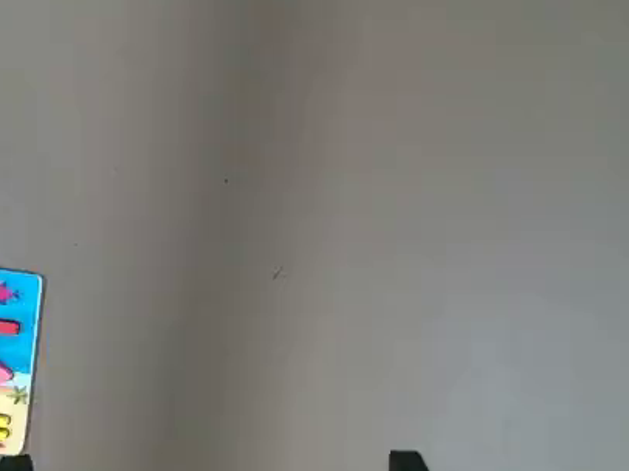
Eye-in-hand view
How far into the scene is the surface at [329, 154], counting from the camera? Its depth is about 57.8 cm.
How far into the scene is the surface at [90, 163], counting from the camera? Its depth is about 54.9 cm.
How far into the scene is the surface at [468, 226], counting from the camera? Its depth is about 59.8 cm.
